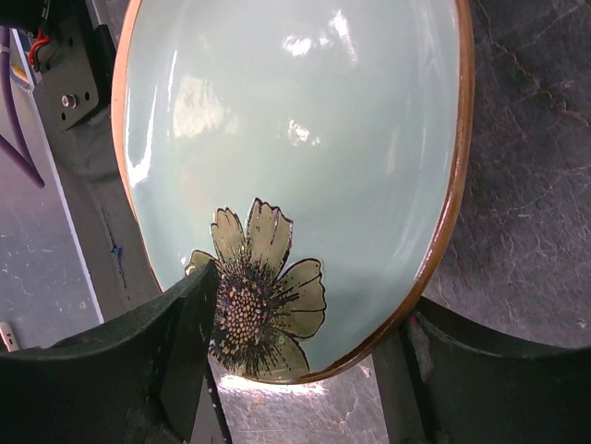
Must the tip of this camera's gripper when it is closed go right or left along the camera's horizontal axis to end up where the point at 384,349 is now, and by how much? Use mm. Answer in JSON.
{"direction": "right", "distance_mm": 31}

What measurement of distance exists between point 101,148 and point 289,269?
21.5 centimetres

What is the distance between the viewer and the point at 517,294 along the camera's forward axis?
14.2 centimetres

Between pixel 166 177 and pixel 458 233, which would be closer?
pixel 458 233

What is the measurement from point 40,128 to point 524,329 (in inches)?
15.33

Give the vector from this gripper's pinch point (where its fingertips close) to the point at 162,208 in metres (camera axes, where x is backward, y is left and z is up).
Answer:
(-0.048, 0.070, 0.028)

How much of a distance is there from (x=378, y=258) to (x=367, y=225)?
11 millimetres

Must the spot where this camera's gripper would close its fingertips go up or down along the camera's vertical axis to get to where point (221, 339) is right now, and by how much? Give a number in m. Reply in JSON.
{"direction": "down", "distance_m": 0.028}

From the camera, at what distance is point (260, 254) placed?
0.478 ft

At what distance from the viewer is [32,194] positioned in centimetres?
35.8

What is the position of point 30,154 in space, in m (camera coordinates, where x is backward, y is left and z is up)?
(-0.341, 0.250, 0.065)

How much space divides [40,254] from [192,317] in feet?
1.159

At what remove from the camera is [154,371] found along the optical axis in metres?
0.082

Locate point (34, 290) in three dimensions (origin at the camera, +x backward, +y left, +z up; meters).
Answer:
(-0.403, 0.291, -0.077)

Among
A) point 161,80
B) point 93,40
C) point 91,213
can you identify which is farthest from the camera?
point 91,213

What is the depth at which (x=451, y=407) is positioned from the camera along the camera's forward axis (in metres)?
0.068

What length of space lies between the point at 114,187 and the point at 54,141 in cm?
9.1

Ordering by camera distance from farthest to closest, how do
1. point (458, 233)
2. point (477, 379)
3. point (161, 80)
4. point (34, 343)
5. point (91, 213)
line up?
point (34, 343) > point (91, 213) > point (161, 80) > point (458, 233) > point (477, 379)

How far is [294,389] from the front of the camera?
0.219 m

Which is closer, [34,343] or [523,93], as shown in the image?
[523,93]

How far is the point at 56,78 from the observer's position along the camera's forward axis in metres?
0.276

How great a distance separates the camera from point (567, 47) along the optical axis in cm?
12.0

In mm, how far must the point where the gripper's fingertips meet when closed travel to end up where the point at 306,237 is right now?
23

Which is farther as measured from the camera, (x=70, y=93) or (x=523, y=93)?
(x=70, y=93)

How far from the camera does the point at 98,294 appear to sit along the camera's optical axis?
0.323 metres

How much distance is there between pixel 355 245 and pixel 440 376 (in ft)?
0.177

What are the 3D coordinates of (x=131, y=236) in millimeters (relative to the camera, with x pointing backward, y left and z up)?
(-276, 124, -10)
